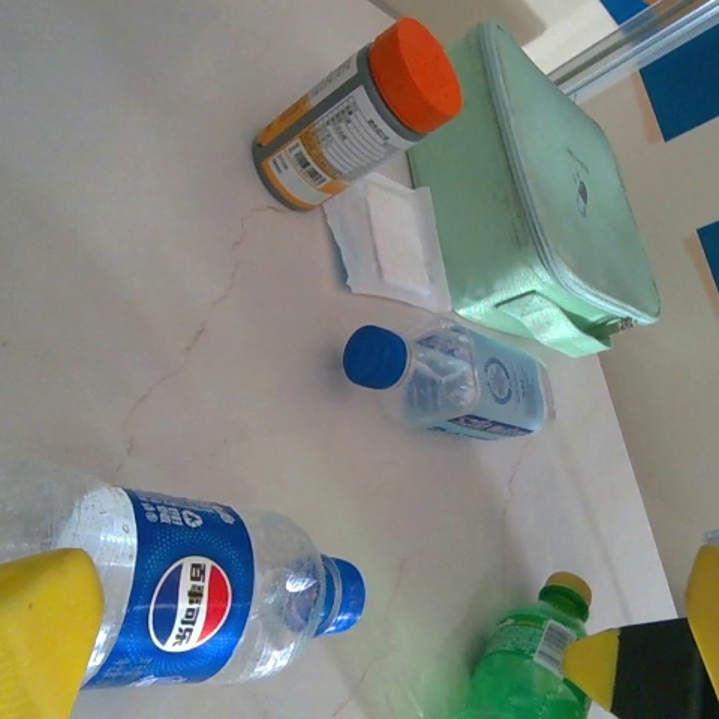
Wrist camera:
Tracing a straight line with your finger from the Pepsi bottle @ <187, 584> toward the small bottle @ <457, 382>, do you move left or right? Right
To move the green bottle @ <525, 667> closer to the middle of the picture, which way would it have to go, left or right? Left
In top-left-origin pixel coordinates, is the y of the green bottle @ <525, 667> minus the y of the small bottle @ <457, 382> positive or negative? Positive
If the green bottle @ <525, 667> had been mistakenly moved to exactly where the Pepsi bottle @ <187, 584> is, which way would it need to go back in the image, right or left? Right
